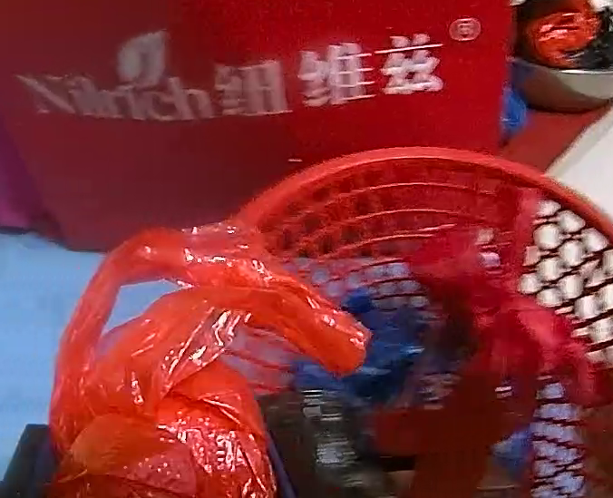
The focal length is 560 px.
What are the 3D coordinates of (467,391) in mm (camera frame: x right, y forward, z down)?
(80, 256, 65)

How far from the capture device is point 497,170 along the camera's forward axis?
0.981ft

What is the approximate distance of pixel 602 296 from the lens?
27.1 centimetres

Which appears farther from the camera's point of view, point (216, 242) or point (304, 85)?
point (304, 85)

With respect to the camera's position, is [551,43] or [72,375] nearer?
[72,375]

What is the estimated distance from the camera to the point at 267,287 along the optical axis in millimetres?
129

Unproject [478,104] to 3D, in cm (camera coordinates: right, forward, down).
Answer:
(10.8, 32.0, -8.6)

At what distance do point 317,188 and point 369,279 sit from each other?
7.4cm

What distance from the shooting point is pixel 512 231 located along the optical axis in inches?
10.74

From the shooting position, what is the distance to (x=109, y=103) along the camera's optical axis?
30.9 cm

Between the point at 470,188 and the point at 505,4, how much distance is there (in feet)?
0.347

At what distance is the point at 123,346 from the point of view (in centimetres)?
9.8

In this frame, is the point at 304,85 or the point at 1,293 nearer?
the point at 304,85

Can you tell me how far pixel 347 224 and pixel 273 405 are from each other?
0.690 feet

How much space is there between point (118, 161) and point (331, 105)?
0.149 metres

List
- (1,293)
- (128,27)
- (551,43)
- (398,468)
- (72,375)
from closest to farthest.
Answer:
(72,375)
(398,468)
(128,27)
(1,293)
(551,43)

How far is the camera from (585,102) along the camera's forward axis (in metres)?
1.175

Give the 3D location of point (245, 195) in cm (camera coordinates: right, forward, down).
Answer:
(-3.9, 36.2, -3.5)

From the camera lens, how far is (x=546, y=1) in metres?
1.019

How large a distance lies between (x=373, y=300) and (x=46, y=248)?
0.306m

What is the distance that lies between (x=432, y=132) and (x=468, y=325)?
118mm

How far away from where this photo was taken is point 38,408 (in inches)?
13.84

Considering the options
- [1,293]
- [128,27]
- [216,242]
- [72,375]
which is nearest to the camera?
[72,375]
